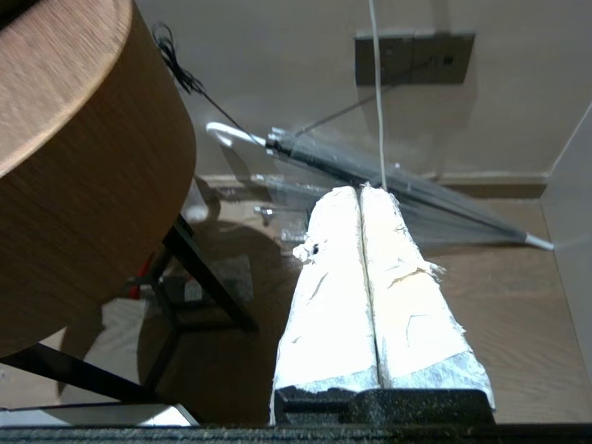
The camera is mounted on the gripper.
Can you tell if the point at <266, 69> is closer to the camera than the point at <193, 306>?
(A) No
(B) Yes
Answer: B
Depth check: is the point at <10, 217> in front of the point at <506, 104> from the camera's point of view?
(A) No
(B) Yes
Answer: B
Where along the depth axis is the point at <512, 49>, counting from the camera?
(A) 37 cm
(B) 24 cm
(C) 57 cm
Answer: C
